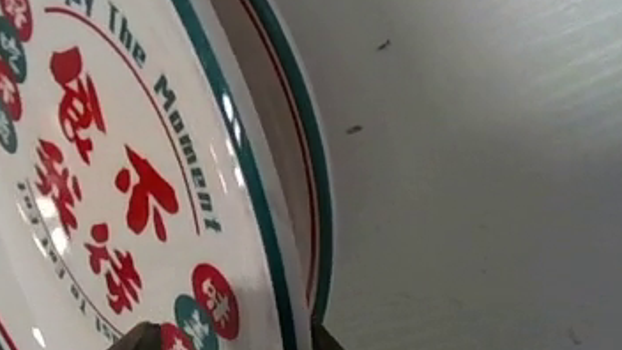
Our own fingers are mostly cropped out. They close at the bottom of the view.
Query: The gripper tips — how far from the top plate at [82, 184]?
Result: 6.8 centimeters
